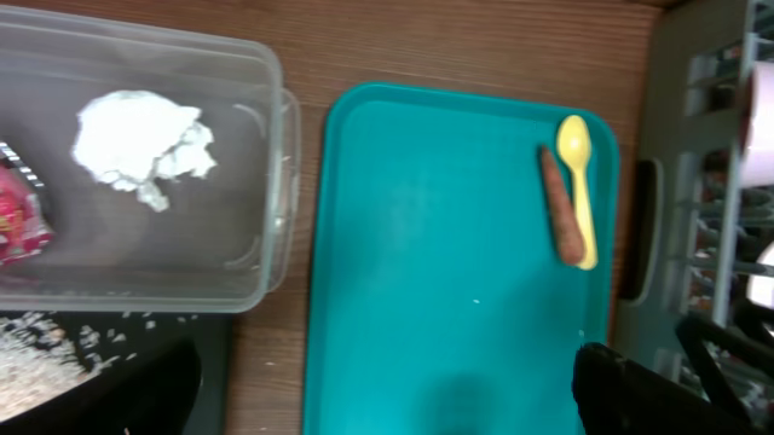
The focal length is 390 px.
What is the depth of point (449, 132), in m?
0.39
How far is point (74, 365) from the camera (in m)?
0.34
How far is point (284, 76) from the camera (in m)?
0.37
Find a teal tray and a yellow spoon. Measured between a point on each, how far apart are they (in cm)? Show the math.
Teal tray: at (455, 318), depth: about 39.3 cm
Yellow spoon: at (573, 140), depth: about 40.1 cm
Difference in the image plane: about 21.8 cm
Depth difference = 40.1 - 39.3 = 0.8 cm
Straight-line distance = sqrt(difference in the image plane^2 + depth difference^2) = sqrt(21.8^2 + 0.8^2) = 21.8 cm
